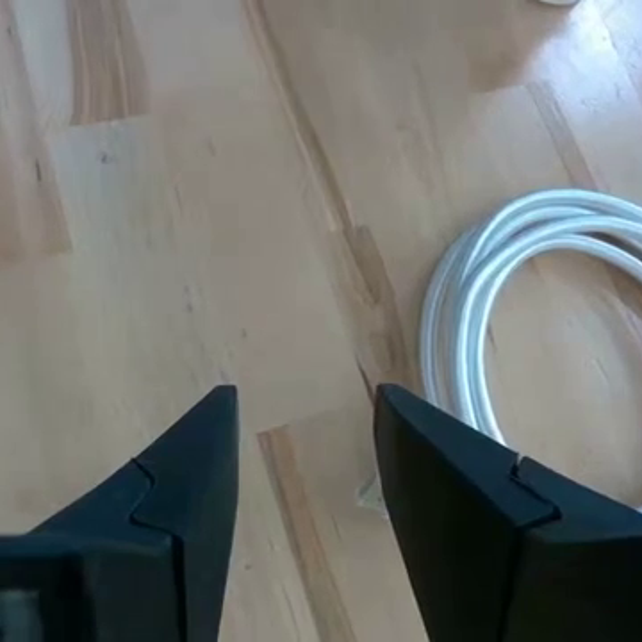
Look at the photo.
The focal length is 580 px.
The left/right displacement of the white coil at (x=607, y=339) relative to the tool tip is 12.7 cm to the right.
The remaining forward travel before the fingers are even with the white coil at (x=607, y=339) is 12.1 cm.
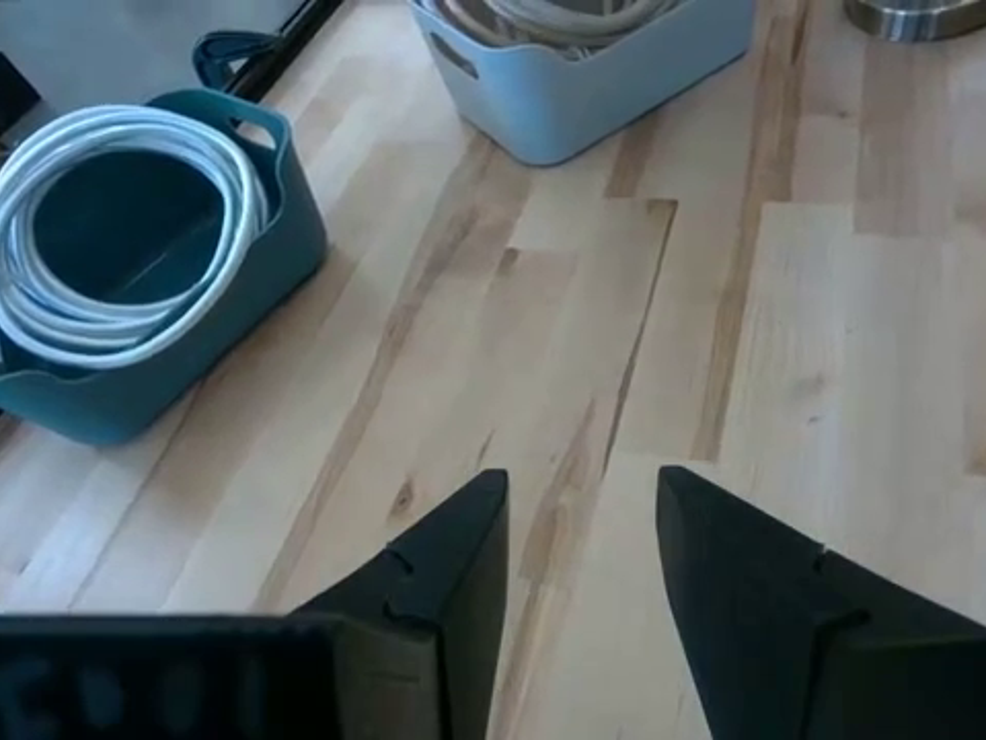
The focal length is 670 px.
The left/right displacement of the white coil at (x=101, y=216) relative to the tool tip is 27.1 cm to the left.
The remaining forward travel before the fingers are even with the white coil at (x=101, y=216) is 32.2 cm.
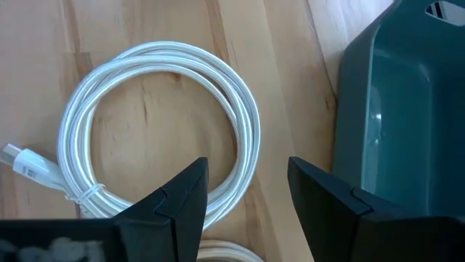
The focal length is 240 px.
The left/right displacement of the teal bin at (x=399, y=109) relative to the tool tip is 16.7 cm to the right.
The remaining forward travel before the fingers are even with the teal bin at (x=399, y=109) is 14.5 cm.
